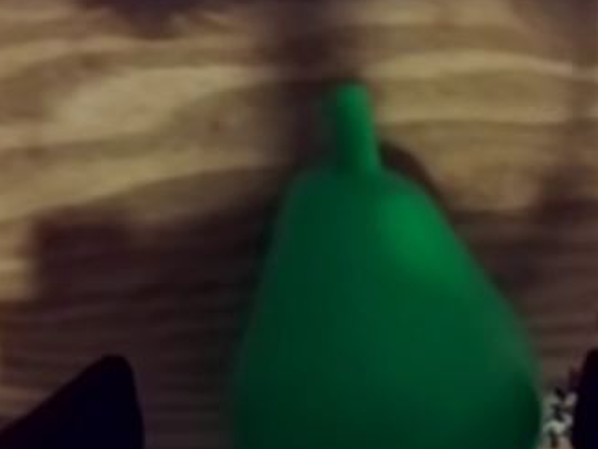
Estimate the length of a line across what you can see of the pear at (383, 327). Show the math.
Actual size ≈ 5.4 cm
Opposite edges: (233, 429), (477, 265)
Size in the image = sqrt((477 - 233)^2 + (429 - 265)^2) = 294 px
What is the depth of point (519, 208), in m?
0.16
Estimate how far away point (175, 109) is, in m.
0.15
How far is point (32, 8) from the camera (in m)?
0.14
